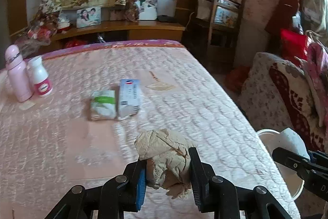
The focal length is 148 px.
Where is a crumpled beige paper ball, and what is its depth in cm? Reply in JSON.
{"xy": [164, 155], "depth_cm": 9.9}
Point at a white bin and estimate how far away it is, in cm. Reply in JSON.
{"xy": [268, 135], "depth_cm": 43.3}
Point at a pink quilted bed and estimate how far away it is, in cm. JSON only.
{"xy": [50, 151], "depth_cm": 19.8}
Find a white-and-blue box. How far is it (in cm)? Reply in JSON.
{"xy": [129, 97], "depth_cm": 29.7}
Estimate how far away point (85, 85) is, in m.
0.344
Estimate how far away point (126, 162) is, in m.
0.217
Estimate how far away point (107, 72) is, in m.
0.397
